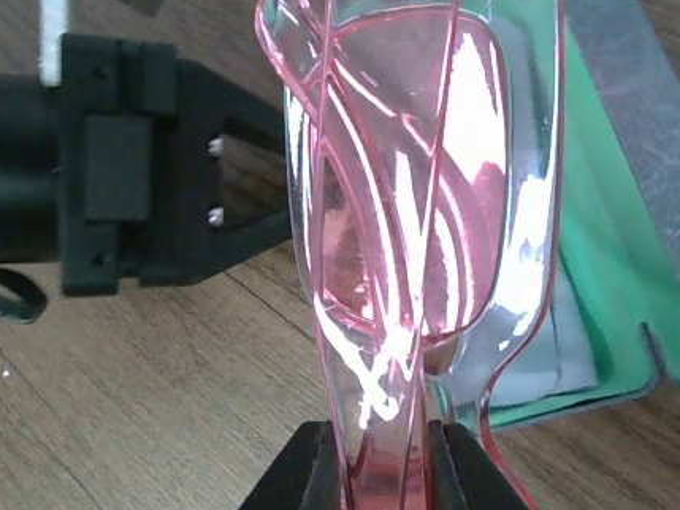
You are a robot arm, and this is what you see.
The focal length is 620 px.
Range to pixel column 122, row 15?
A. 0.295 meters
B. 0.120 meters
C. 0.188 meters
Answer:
A
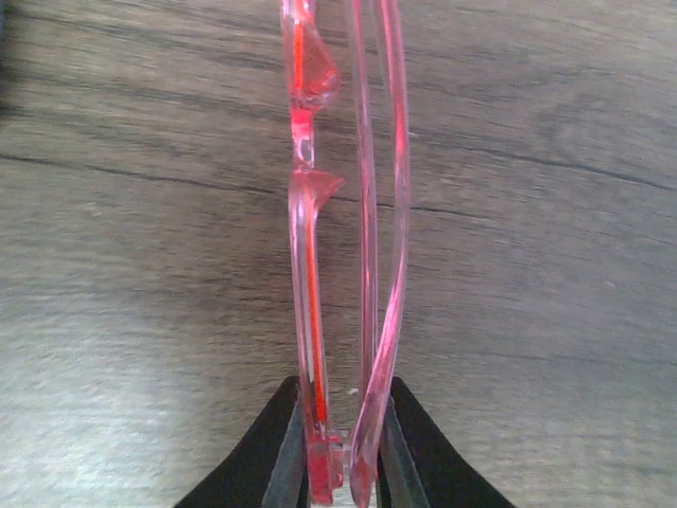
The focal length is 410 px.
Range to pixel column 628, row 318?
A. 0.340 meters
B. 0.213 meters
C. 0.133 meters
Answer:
C
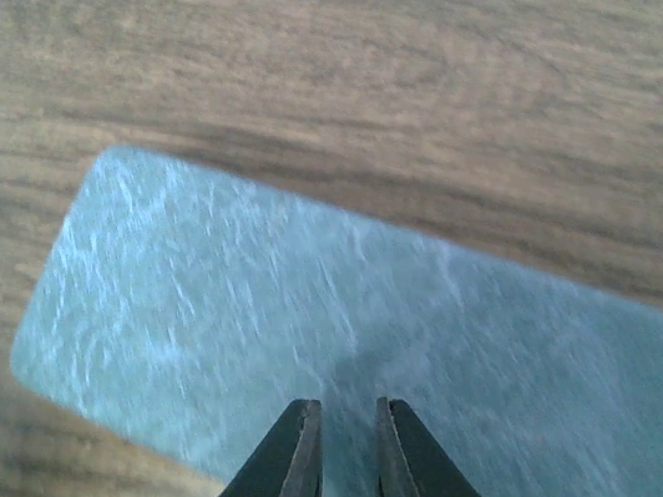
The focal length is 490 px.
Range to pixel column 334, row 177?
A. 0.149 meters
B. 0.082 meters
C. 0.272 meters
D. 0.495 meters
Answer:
A
